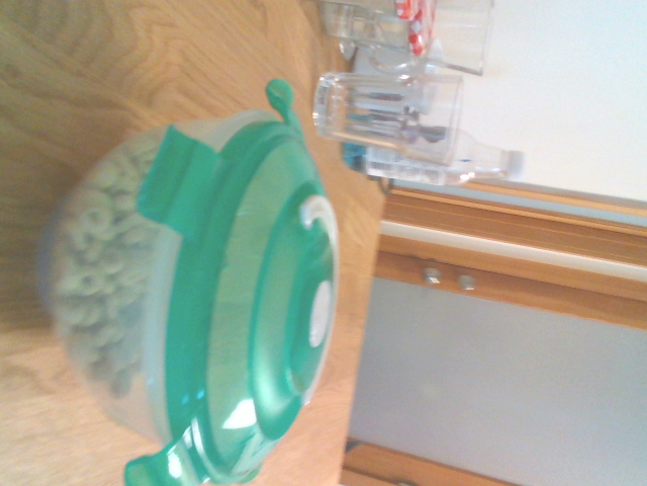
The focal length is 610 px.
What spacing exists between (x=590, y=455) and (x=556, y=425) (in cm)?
15.5

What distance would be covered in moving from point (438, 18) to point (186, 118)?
1.197 feet

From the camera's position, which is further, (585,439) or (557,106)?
(585,439)

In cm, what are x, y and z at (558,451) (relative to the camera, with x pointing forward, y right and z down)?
(224.6, 84.7, 77.4)

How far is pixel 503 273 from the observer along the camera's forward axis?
245.6cm

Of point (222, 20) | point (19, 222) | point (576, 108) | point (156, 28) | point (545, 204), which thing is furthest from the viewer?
point (545, 204)

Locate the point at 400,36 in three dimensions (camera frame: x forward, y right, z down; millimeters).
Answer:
(575, 71, -187)

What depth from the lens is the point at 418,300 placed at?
8.063 ft

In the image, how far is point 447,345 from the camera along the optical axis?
2384 mm

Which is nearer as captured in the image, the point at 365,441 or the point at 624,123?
the point at 624,123

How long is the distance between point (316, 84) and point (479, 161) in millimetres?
204

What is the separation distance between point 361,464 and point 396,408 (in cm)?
25.5

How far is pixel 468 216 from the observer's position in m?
2.356

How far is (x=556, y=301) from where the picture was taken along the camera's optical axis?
2406mm

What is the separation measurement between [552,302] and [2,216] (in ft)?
7.868

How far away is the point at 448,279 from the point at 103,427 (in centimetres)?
220.4

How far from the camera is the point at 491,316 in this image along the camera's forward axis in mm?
2403

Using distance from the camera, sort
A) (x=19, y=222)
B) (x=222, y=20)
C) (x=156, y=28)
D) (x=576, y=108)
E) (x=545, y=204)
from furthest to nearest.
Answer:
(x=545, y=204) > (x=576, y=108) > (x=222, y=20) > (x=156, y=28) > (x=19, y=222)

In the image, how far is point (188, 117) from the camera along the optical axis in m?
0.380

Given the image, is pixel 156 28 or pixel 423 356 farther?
pixel 423 356

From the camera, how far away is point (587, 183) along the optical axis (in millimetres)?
1264

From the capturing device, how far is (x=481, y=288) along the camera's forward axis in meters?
2.450

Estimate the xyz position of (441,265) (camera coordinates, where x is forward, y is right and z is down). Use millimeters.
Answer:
(2486, 472, 114)
